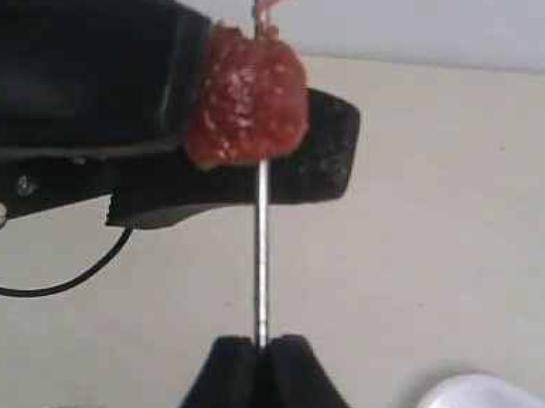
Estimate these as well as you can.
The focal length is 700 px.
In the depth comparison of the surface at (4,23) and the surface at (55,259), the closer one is the surface at (4,23).
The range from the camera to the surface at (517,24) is 44 centimetres.
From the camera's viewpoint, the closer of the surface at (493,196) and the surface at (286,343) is the surface at (286,343).
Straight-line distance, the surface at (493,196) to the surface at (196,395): 35 centimetres.
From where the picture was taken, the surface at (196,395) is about 9 centimetres away.
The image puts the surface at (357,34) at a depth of 55 centimetres.
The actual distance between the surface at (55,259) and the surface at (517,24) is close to 43 centimetres.
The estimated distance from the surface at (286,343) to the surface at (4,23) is 7 centimetres.
